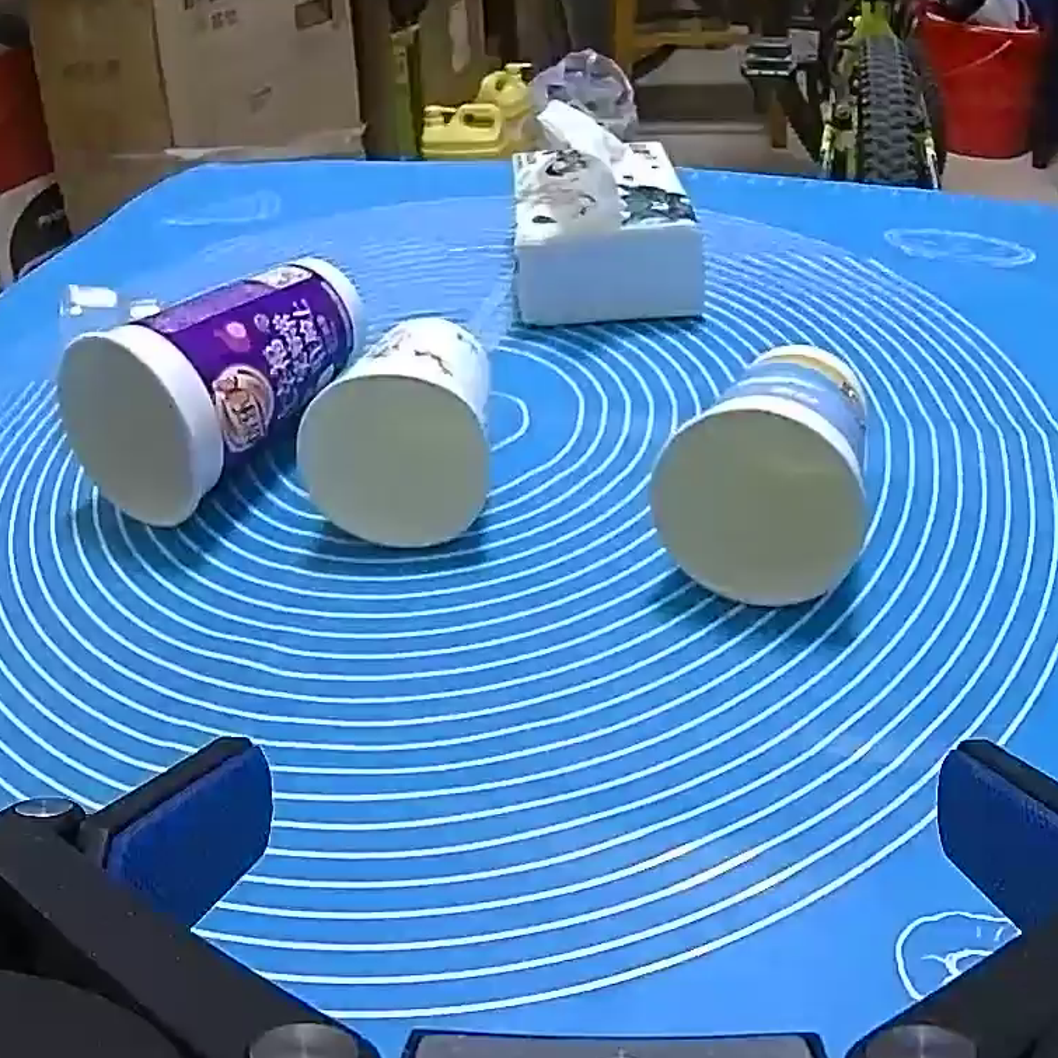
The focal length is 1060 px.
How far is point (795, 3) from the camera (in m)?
1.70
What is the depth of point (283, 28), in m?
1.24
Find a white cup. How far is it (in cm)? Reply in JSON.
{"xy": [401, 435], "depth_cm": 35.6}
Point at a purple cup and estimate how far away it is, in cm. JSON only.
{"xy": [205, 400], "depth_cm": 35.9}
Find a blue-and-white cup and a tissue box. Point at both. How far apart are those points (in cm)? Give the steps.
Blue-and-white cup: at (772, 477), depth ≈ 32.4 cm
Tissue box: at (611, 231), depth ≈ 48.8 cm
Difference in the image plane ≈ 13.2 cm
Depth difference = 48.8 − 32.4 = 16.4 cm
Straight-line distance = √(difference in the image plane² + depth difference²) = √(13.2² + 16.4²) = 21.1 cm
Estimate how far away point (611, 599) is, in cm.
35.5
